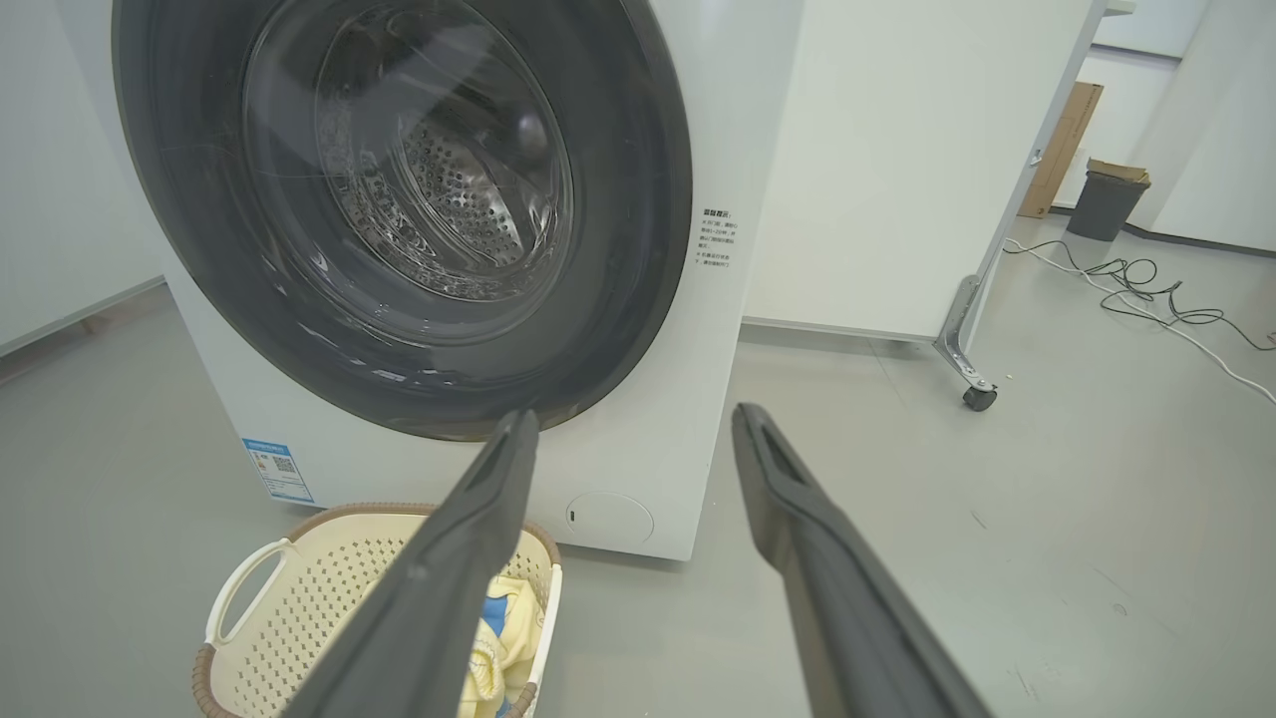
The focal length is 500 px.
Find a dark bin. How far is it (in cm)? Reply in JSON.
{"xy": [1105, 203], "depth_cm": 226.1}
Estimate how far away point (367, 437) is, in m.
0.57
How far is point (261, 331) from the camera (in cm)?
47.1
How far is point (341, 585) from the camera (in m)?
0.54
